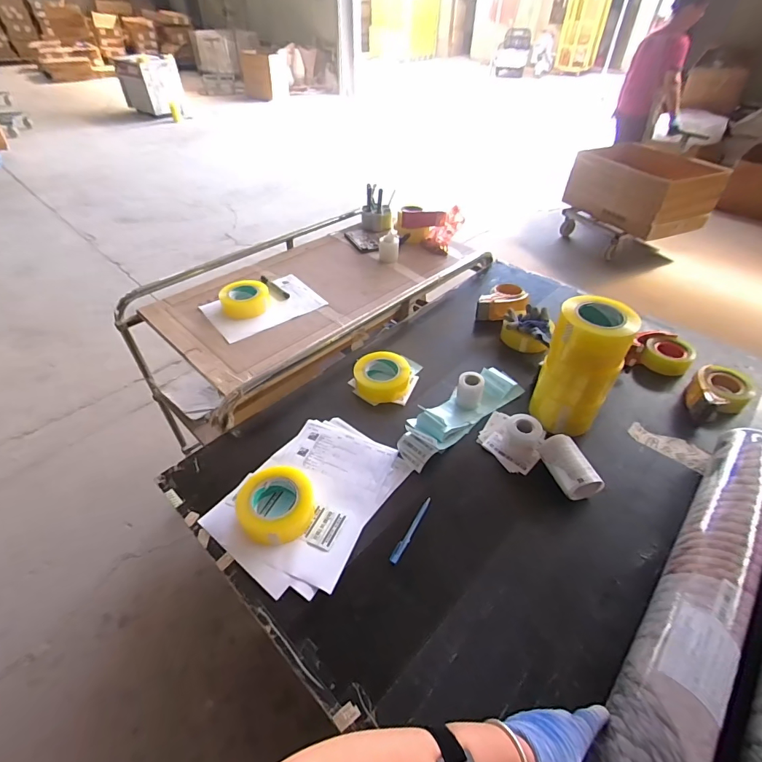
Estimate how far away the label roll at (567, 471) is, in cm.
76.9
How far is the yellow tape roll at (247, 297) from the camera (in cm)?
117.2
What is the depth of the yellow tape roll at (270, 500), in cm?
71.4
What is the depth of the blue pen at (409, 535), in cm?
70.6
